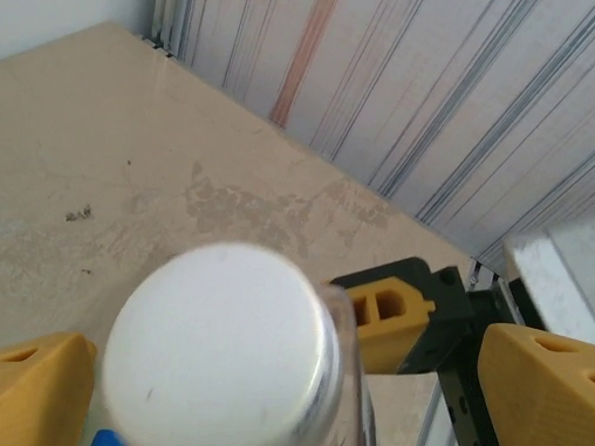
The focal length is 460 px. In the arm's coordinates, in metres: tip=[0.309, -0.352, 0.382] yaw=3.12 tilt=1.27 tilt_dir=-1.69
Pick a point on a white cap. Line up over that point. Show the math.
White cap: pixel (214, 362)
Where the gripper would land: (281, 347)
Error right in the image ≈ -0.016 m
Error up in the image ≈ -0.012 m
Image right, in the arm's axes = (cos(yaw), sin(yaw)) = (cos(3.12), sin(3.12)) = (-1.000, 0.022)
Image up, in the arm's axes = (-sin(yaw), cos(yaw)) = (-0.022, -1.000)
Move = error right * image right + error up * image up = -0.016 * (-1.000, 0.022) + (-0.012) * (-0.022, -1.000) = (0.016, 0.012) m
Goal = tip + move = (0.309, -0.352) + (0.016, 0.012) = (0.325, -0.340) m
Distance to move = sqrt(0.016^2 + 0.012^2) = 0.02000 m
Lined up before the move (within 0.02 m)? 0.02000 >= 0.02, so no
